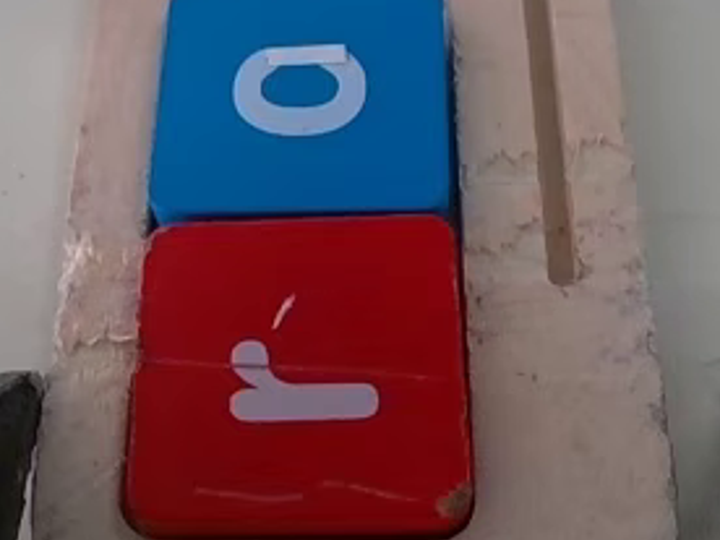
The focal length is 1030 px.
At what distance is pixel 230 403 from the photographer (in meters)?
0.090

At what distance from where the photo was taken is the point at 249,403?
0.090m

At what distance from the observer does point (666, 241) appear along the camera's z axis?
114 mm

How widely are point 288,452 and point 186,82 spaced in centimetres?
4.1

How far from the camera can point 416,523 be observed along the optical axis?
8.5cm

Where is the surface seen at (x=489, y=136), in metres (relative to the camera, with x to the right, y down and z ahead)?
(0.013, -0.014, 0.108)

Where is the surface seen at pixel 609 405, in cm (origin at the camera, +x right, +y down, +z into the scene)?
(2.2, 1.2, 9.4)

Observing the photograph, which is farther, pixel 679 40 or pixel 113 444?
pixel 679 40

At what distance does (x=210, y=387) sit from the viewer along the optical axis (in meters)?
0.090

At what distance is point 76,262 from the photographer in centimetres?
10.2

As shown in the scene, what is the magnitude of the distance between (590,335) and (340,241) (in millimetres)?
25

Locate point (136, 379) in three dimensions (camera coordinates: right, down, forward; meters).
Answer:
(-0.020, 0.010, 0.092)

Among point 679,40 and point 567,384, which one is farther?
point 679,40

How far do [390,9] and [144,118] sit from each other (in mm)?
28

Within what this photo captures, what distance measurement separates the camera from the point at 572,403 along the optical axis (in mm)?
94

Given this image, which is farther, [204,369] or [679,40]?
[679,40]

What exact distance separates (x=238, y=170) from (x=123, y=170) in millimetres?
14

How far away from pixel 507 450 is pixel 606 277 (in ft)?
0.066

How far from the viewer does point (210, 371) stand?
91 millimetres

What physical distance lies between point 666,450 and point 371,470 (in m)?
0.027

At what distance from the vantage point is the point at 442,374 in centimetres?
9.1
